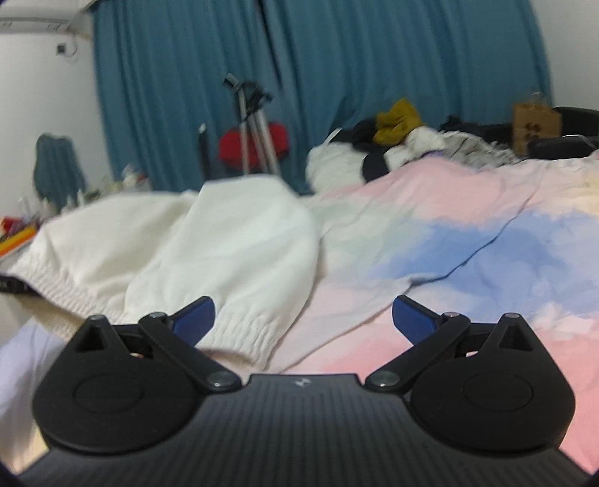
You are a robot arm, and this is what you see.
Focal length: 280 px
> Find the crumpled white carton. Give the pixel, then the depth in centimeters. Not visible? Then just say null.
null
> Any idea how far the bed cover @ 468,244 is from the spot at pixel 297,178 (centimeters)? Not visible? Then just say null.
~136.2 cm
